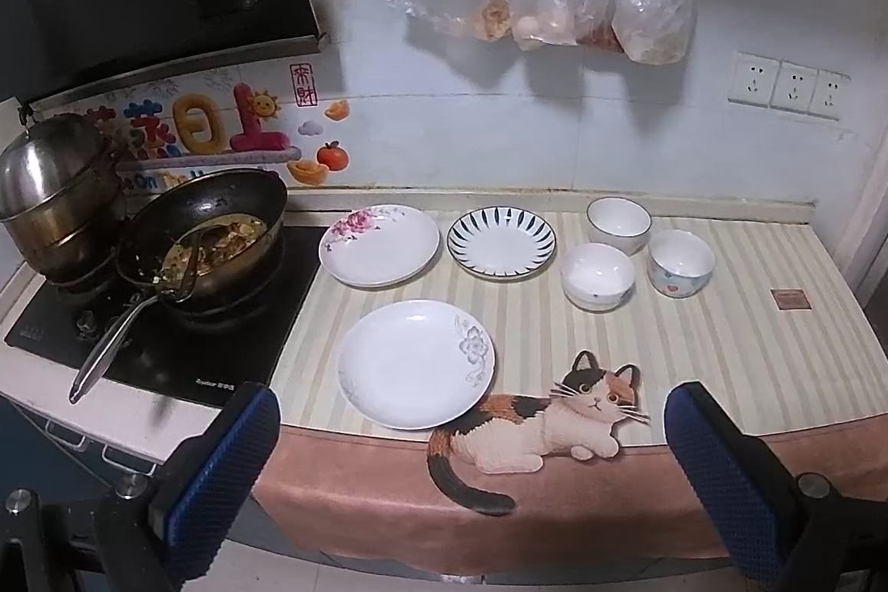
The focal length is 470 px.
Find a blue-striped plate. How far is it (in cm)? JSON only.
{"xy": [502, 244], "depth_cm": 83.6}
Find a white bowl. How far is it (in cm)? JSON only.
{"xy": [596, 275], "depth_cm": 74.1}
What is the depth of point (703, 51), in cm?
67.6
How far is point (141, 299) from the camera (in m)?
0.534
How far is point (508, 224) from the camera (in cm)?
87.6
